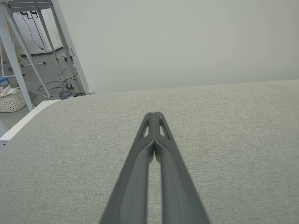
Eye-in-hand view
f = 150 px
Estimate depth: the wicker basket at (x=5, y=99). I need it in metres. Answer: 1.180 m
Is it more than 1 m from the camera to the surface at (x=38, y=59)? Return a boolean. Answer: true
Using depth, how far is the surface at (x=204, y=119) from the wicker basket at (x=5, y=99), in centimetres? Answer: 155.0 cm
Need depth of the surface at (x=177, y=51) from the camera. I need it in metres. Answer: 0.630 m
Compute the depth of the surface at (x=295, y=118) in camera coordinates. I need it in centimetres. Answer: 30.6 cm
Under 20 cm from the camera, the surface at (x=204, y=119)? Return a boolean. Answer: false
